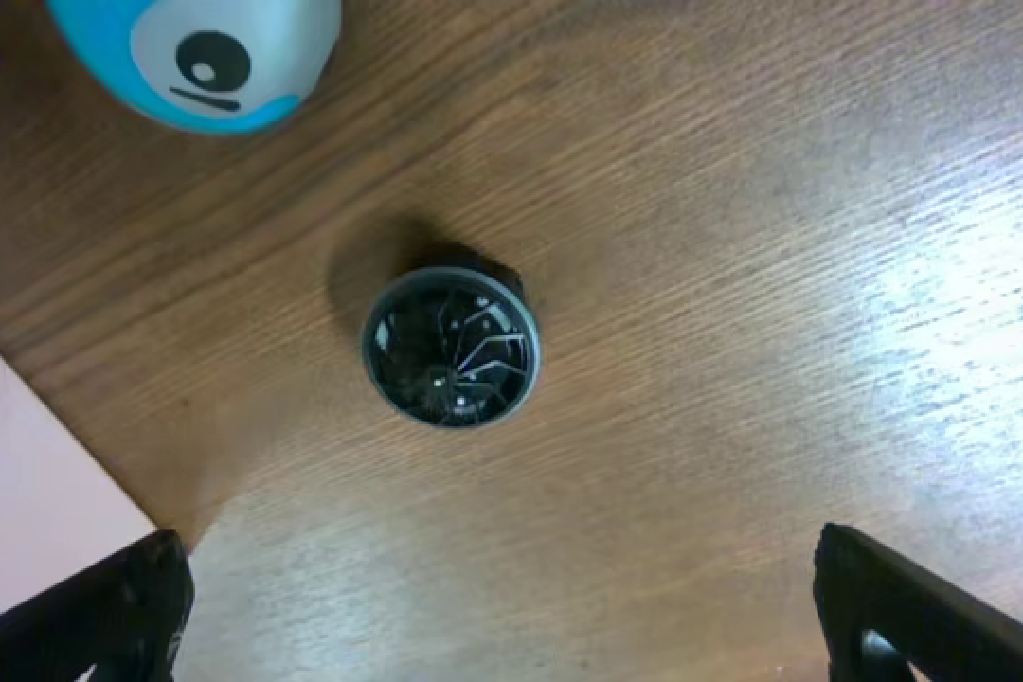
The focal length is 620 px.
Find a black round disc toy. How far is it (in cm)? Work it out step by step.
Location: (449, 341)
Edges: (365, 354), (538, 337)
Span in pixels = sqrt((538 - 365)**2 + (354 - 337)**2) = 174 px
True span ~ 5.1 cm
Distance from the camera = focal length * true span / span in pixels = 620 * 5.1 / 174 = 18.2 cm
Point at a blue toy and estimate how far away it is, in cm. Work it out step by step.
Location: (211, 63)
Edges: (89, 67), (323, 67)
Span in pixels = 323 - 89 = 234 px
True span ~ 4.7 cm
Distance from the camera = focal length * true span / span in pixels = 620 * 4.7 / 234 = 12.5 cm
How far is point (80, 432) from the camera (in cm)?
23.9
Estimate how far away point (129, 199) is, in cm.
19.5
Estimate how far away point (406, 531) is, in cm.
24.0
